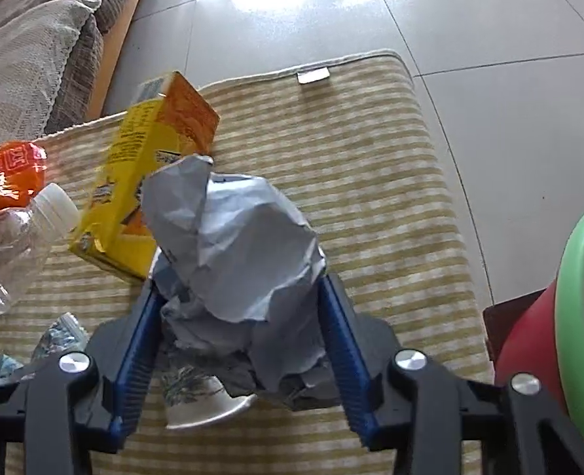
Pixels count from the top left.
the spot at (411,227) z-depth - 22.8 centimeters
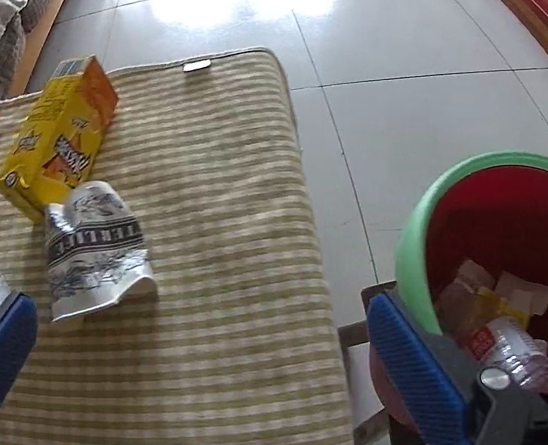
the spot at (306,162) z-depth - 85.7 centimeters
